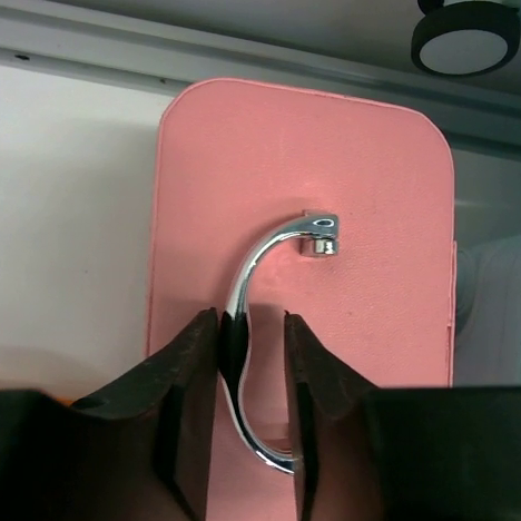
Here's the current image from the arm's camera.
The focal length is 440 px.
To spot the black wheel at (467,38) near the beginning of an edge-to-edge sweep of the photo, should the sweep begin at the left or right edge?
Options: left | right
right

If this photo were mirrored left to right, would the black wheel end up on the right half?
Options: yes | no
no

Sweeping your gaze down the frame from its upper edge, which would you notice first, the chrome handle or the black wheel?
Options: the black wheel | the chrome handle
the black wheel

